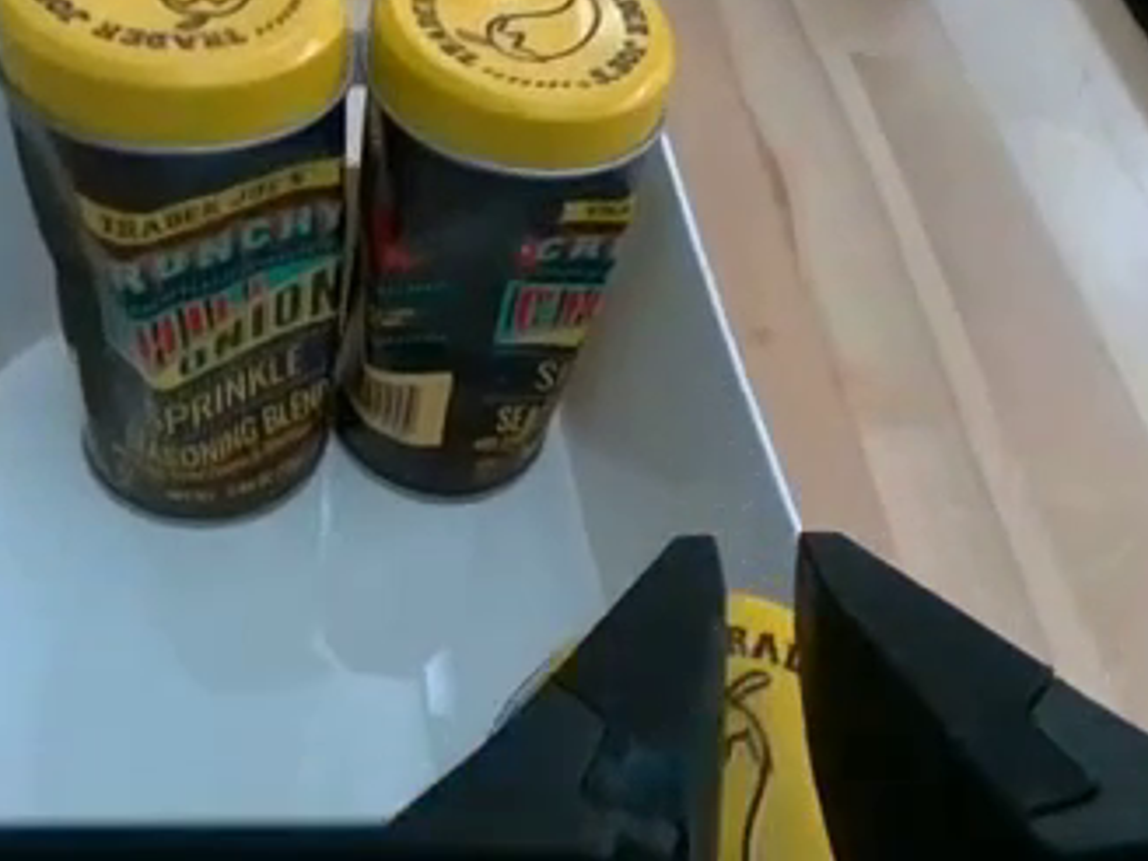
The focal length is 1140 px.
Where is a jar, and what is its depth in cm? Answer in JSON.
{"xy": [169, 50], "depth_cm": 15.3}
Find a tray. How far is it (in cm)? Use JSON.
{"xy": [110, 666], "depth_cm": 21.4}
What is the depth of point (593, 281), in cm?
20.6
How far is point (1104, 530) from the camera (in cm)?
30.1
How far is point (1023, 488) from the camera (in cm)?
30.3
